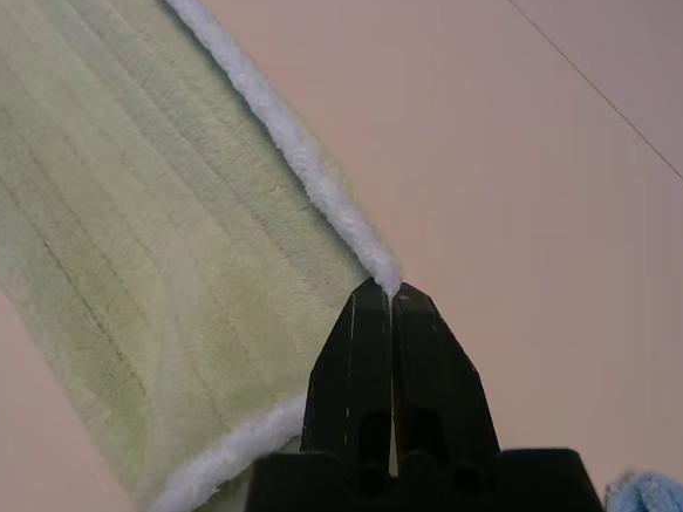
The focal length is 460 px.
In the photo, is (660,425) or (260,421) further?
(660,425)

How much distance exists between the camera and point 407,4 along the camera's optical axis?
0.969 feet

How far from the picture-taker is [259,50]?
0.228 meters

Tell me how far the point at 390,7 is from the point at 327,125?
0.120m

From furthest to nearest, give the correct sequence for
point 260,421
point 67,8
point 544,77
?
point 544,77 > point 67,8 > point 260,421

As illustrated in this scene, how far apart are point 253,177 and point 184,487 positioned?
0.101m

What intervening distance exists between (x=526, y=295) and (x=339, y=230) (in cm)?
10.4

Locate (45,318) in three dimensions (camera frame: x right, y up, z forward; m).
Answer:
(-0.088, -0.018, 0.135)

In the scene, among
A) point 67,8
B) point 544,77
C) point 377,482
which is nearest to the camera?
point 377,482

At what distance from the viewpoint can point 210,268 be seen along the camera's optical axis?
5.96 inches

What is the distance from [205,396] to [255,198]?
6.9 cm

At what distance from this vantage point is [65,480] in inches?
4.96

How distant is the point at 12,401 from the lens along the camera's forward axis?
0.427 feet

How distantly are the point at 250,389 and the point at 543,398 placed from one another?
12.3 cm

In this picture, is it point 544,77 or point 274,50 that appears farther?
point 544,77

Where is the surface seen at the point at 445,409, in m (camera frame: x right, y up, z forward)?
(0.018, -0.027, 0.080)

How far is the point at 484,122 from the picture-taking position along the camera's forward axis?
26.3 centimetres

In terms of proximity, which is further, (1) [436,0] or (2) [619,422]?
(1) [436,0]

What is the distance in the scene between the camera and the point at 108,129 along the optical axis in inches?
6.38

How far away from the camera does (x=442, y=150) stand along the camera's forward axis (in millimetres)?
240

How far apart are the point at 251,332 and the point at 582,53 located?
338mm

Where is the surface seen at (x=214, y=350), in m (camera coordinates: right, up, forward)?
(-0.039, -0.030, 0.142)

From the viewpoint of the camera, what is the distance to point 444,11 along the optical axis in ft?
1.006
